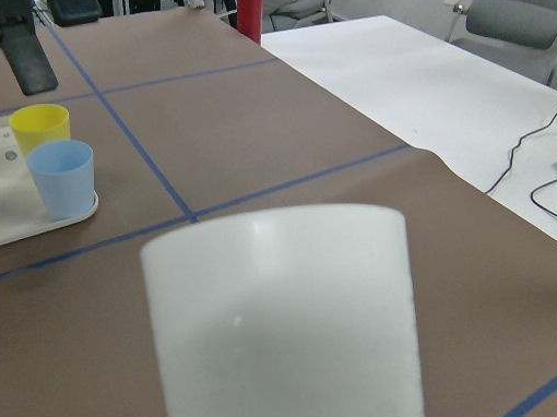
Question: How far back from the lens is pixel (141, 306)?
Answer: 48.0 centimetres

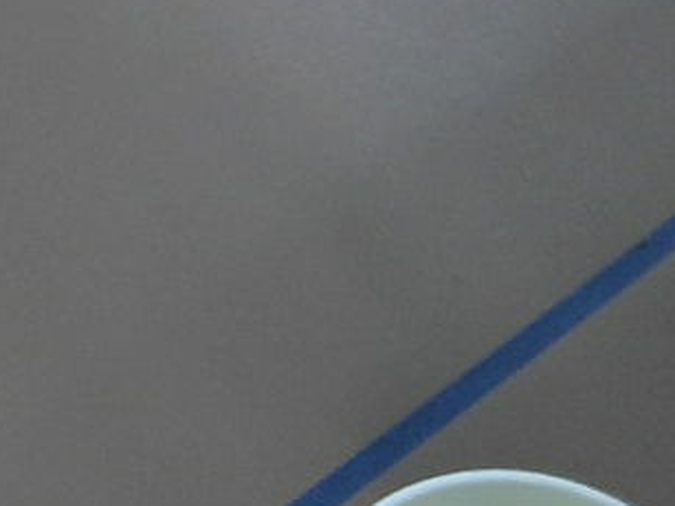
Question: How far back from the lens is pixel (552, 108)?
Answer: 42.9 centimetres

